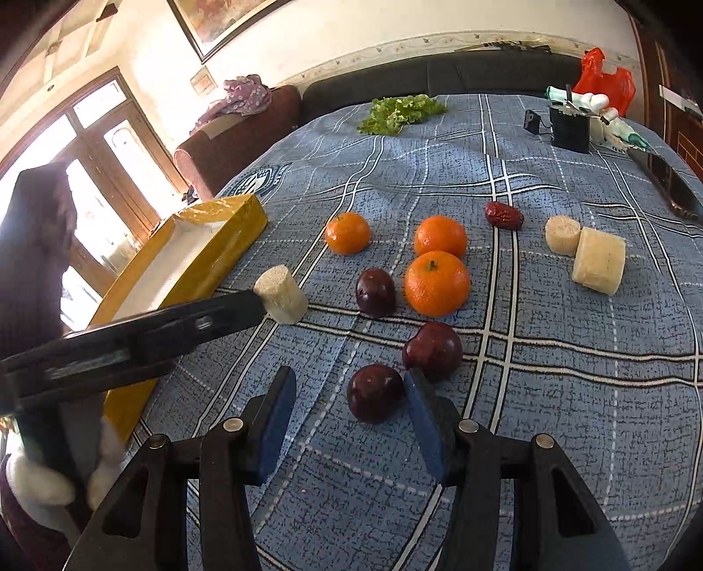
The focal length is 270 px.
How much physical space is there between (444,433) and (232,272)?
252 mm

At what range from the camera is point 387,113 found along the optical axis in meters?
0.410

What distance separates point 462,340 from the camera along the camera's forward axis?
135mm

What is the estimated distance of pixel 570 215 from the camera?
142 millimetres

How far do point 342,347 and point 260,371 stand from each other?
2.32 inches

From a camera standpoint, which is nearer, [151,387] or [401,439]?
[401,439]

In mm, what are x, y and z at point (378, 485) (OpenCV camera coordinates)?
(14, 84, 104)

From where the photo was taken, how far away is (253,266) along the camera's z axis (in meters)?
0.253

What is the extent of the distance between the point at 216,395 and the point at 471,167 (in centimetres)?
29.3

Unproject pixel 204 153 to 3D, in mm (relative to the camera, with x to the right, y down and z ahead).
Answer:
(-730, -768, 1081)

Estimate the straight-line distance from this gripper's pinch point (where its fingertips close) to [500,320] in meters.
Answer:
0.089

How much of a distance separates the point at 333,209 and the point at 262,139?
1441 millimetres

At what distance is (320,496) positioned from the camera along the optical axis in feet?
0.350

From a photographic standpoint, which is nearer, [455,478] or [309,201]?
[455,478]

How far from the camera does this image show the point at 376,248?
20.7cm

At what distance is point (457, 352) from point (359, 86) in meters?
1.609

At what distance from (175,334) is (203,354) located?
0.463 feet

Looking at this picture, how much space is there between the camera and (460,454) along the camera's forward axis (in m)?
0.061

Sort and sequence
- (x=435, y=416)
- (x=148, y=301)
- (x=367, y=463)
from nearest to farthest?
(x=435, y=416) → (x=367, y=463) → (x=148, y=301)

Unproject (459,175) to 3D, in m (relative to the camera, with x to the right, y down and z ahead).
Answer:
(0.109, -0.125, 0.226)

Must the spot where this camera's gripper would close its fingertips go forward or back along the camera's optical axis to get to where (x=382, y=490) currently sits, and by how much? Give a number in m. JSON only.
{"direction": "back", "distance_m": 0.028}

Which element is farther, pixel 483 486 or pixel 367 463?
pixel 367 463

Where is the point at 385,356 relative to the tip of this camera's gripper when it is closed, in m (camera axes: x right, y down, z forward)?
(0.020, -0.007, 0.018)

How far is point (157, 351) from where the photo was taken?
72 millimetres

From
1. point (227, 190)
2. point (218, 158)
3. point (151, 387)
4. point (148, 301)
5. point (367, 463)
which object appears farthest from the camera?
point (218, 158)

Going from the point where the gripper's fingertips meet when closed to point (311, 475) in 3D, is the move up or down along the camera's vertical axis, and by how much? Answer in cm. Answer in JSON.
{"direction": "down", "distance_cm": 5.0}

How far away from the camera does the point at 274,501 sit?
110mm
